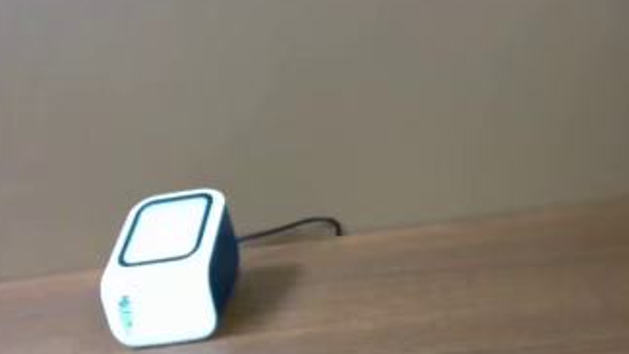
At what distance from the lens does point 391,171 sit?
2.012 feet

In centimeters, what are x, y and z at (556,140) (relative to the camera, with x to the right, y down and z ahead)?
(22.8, -3.6, 57.3)

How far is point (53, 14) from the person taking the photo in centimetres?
62.0

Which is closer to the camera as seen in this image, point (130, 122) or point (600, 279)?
point (600, 279)

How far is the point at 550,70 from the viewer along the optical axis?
1.809 feet

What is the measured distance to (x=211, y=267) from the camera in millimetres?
512

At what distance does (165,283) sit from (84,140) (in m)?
0.23

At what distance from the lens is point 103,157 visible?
26.12 inches

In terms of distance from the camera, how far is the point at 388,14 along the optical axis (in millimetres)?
563

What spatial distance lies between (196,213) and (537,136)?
0.32 meters

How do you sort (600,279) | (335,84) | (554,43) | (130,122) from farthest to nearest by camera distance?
(130,122) > (335,84) > (554,43) > (600,279)

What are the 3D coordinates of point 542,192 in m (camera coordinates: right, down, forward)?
(0.224, 0.014, 0.592)

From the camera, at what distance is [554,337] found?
402mm

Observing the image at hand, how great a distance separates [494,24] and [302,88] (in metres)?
0.18

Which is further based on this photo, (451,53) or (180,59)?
(180,59)

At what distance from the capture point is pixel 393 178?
0.62 m

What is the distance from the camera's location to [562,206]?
1.928 feet

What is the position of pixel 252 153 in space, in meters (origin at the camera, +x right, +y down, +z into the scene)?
(-0.057, -0.021, 0.634)

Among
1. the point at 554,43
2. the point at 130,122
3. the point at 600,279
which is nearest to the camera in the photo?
the point at 600,279

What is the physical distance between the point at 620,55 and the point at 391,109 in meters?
0.21

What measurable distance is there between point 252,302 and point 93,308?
16.5 cm

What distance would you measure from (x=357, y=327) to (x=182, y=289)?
0.14 meters

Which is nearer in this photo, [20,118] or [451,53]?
[451,53]
